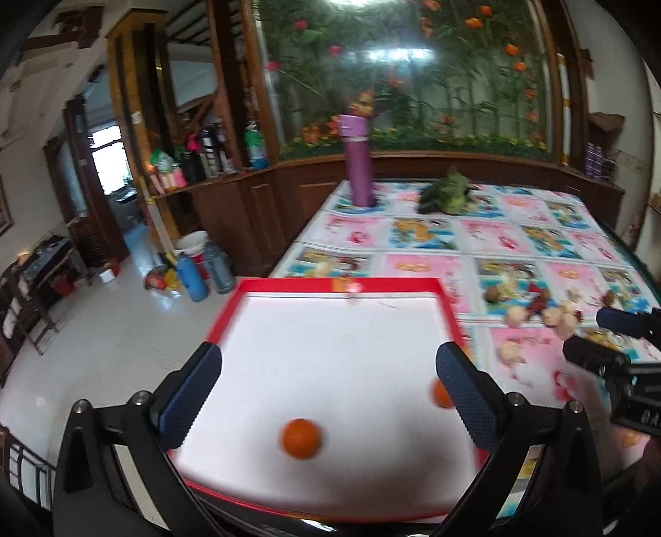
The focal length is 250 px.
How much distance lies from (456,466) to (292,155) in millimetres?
1577

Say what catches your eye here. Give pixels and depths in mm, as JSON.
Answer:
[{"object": "red-rimmed white tray", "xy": [445, 309], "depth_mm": 266}, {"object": "purple flask", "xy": [358, 161], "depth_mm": 537}]

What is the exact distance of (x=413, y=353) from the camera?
24.1cm

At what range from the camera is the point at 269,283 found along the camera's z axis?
335 mm

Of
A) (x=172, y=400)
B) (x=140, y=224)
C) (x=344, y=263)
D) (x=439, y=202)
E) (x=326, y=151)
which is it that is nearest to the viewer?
(x=172, y=400)

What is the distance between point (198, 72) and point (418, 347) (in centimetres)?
255.0

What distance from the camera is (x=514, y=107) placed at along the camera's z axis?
93.1 centimetres

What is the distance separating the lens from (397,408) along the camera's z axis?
0.193 metres

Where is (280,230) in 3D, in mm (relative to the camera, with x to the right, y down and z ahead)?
(-314, -278, 1647)

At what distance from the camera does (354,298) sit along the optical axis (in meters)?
0.322

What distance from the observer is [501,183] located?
3.656 ft

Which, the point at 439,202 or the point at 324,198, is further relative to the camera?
the point at 324,198

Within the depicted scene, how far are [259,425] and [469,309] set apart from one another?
10.65 inches

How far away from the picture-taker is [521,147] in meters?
1.021

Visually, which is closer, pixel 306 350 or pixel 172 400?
pixel 172 400

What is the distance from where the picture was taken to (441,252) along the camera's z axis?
1.289 ft

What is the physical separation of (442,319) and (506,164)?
4.319ft

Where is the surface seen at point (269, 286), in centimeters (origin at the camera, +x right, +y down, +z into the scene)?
(-7.9, 1.9, 33.7)
